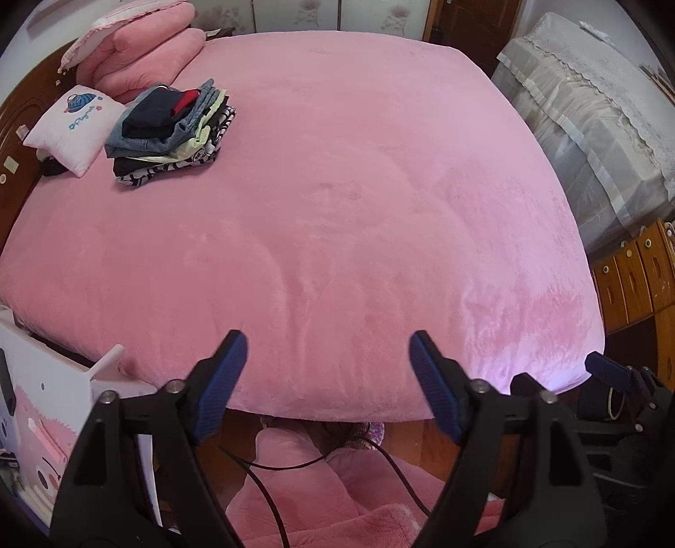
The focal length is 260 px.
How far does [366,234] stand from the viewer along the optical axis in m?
0.54

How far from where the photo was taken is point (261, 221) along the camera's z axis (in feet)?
1.79

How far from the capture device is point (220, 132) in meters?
0.60

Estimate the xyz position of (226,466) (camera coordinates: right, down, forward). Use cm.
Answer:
(-55.5, 109.4, 103.3)

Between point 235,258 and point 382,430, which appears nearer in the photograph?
point 235,258

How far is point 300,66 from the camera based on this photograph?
908 millimetres

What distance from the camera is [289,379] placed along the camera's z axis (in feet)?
1.36

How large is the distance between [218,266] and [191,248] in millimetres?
86

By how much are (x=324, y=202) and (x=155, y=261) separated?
410 mm

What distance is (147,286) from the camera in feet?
1.55

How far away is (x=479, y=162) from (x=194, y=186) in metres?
0.82

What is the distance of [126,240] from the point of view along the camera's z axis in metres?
0.52

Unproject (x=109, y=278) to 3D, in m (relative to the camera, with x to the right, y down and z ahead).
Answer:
(-0.538, 0.028, 0.474)

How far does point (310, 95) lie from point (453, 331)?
86.8cm

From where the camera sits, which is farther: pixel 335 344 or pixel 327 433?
pixel 327 433

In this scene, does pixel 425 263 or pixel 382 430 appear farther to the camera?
pixel 382 430

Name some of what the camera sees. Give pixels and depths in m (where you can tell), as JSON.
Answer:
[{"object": "white pillow", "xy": [72, 127]}, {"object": "bed", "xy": [338, 211], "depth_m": 0.559}]

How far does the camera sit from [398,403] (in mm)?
406
